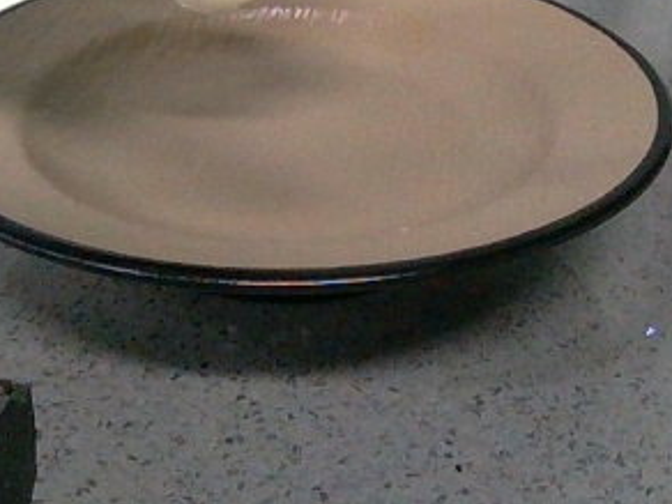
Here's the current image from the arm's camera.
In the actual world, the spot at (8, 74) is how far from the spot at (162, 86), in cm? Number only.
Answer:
5.8
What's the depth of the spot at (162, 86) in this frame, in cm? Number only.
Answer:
32.4
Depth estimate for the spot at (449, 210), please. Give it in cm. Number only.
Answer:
27.1
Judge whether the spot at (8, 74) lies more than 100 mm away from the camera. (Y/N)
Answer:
Y
